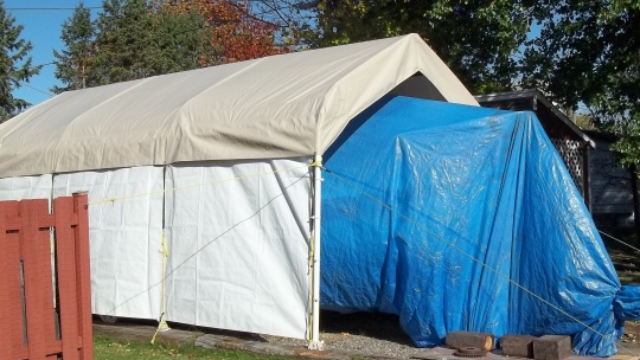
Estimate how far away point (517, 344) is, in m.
6.949
